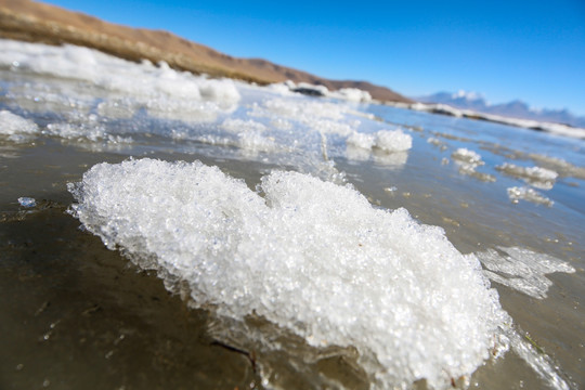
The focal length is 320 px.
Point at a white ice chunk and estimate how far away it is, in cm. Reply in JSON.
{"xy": [528, 196], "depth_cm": 72.8}
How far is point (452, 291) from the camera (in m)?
0.307
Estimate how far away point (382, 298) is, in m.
0.287
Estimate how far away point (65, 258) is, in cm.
30.7
